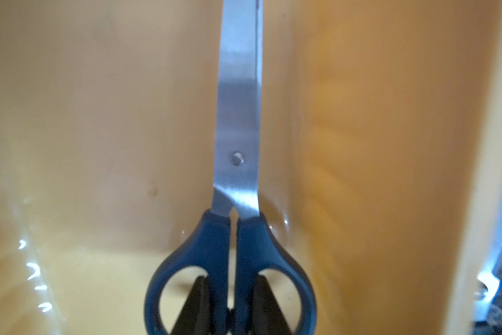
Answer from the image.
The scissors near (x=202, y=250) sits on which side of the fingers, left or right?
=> left
